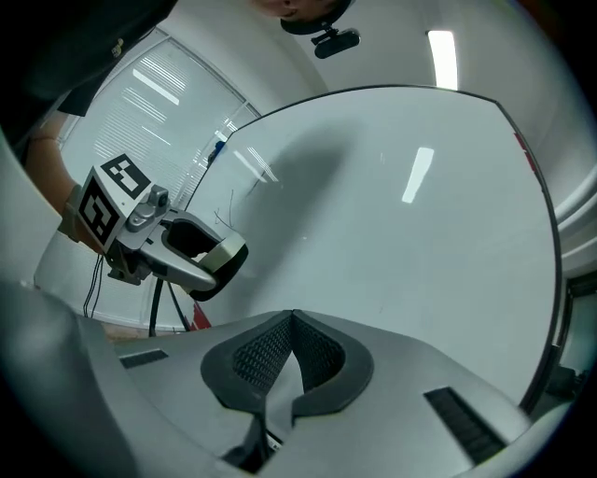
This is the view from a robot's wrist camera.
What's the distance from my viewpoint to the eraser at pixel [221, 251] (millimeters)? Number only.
150

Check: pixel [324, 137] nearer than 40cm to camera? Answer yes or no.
Yes.

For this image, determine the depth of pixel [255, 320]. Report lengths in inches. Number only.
3.2

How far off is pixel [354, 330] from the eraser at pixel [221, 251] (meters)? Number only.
0.150

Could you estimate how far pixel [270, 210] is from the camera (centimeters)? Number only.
31.0

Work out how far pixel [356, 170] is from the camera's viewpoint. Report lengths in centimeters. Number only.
22.1

